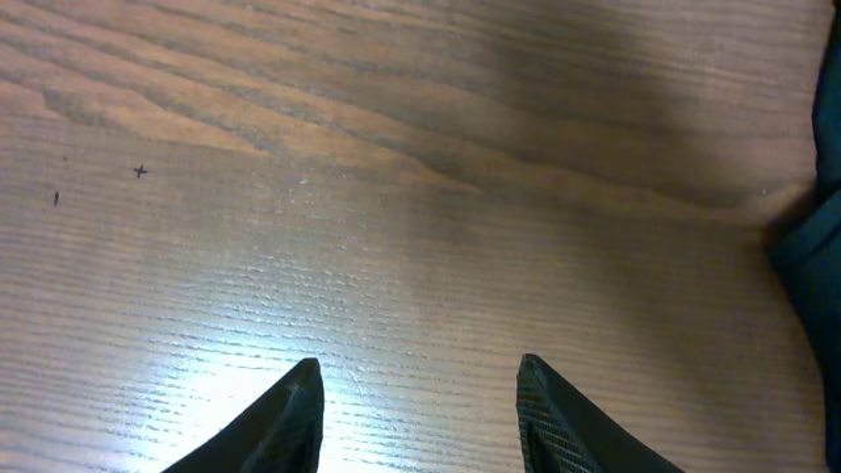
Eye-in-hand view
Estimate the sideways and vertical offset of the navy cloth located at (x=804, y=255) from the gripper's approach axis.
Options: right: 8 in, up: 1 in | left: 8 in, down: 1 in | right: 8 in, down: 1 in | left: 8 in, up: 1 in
right: 8 in, down: 1 in
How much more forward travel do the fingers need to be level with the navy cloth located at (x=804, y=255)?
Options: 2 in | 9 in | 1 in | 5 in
5 in
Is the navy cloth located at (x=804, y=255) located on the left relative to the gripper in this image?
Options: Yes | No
No
